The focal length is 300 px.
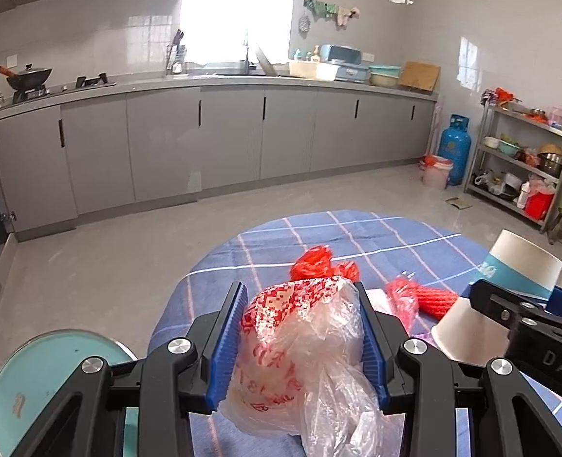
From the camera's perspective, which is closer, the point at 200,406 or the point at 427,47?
the point at 200,406

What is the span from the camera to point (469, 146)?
2.366 m

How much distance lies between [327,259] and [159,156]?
5.007ft

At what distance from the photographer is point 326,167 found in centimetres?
234.7

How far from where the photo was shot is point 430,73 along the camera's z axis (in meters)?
2.603

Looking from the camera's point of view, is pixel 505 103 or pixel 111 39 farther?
pixel 505 103

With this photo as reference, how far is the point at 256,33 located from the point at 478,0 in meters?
2.254

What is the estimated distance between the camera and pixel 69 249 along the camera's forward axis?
1.338 meters

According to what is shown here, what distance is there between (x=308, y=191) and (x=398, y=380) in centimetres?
211.5

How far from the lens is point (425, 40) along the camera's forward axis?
8.313ft

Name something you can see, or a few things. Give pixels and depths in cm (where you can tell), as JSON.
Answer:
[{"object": "crumpled clear plastic bag", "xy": [310, 363]}, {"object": "round teal stool", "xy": [41, 387]}, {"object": "round desk", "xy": [344, 237], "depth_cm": 50.0}]

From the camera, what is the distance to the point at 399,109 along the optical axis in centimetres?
247.8

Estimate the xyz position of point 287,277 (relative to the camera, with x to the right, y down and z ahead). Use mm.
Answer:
(9, 66, 404)

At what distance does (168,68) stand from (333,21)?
156.4cm

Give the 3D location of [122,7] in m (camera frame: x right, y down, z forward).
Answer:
(-1.109, -1.477, 1.414)

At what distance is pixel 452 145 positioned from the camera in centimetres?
236.5

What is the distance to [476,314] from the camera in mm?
154

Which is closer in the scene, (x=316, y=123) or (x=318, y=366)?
(x=318, y=366)
